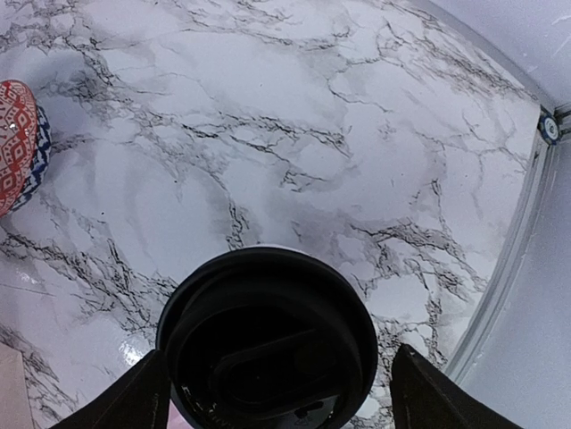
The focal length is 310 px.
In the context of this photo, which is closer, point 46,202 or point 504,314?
point 46,202

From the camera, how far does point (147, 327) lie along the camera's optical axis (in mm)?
216

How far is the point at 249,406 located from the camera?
9.0cm

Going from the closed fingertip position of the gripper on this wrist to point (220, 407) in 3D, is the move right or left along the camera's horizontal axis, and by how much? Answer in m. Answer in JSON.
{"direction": "left", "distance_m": 0.021}

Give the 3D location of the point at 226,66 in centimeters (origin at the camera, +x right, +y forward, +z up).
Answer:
(-4.2, 23.0, 11.9)

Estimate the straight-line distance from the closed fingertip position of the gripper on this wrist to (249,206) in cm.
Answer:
14.4

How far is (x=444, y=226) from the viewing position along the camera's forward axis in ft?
0.74

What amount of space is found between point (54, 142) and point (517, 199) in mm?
432

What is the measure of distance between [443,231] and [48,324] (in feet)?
1.17

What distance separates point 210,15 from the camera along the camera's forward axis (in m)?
0.23

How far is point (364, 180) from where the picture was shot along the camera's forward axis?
8.93 inches

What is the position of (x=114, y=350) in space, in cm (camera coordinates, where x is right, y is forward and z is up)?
(-13.6, 21.4, -11.5)

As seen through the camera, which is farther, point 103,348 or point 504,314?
point 504,314

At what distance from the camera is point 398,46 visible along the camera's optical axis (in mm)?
235

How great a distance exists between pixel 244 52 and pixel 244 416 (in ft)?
0.81

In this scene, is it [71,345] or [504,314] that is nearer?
[71,345]

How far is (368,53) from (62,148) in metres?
0.28

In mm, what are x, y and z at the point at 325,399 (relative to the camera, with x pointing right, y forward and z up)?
(16, 93, -65)

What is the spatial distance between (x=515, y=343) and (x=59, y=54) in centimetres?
53.8

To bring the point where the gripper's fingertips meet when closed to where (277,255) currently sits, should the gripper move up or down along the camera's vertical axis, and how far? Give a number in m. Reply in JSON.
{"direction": "up", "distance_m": 0.037}

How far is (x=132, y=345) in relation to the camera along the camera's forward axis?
21.5cm

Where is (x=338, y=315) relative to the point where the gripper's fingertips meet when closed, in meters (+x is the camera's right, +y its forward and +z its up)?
(0.019, 0.002, 0.018)

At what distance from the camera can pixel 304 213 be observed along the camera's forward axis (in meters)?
0.22

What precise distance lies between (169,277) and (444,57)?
1.013ft

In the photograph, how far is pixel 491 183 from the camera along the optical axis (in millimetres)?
230
